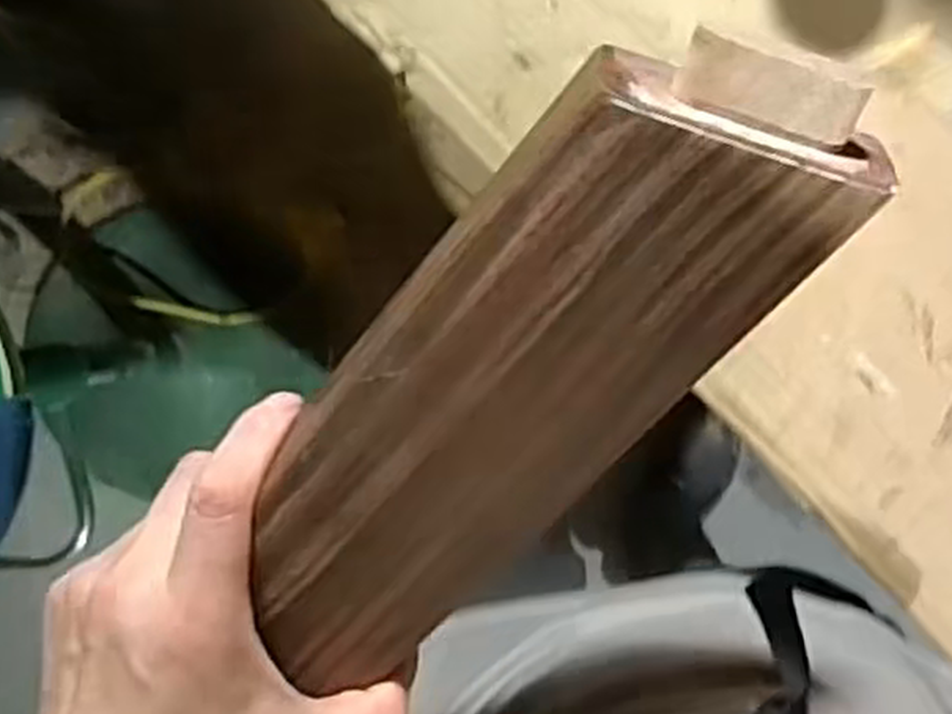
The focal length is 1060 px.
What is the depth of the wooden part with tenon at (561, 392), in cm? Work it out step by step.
Opposite edges: (272, 661), (855, 82)
True size ≈ 24.6 cm
Size in the image = √((855 - 272)² + (661 - 82)²) = 822 px
Depth = focal length · true size / size in the image = 1060 · 24.6 / 822 = 31.7 cm
